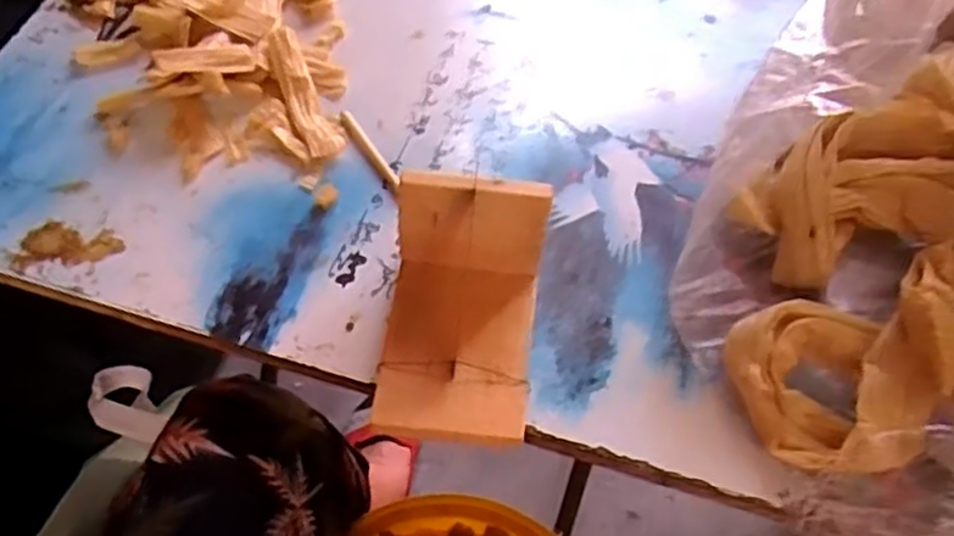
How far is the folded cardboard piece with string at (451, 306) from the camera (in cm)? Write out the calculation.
Edges: (475, 175), (444, 440)
Physical span ≈ 12.8 cm
Span in the image = √((475 − 444)² + (440 − 175)²) = 267 px
Focal length ≈ 790 px
Distance from the camera = focal length × physical span / span in the image = 790 × 12.8 / 267 = 37.9 cm
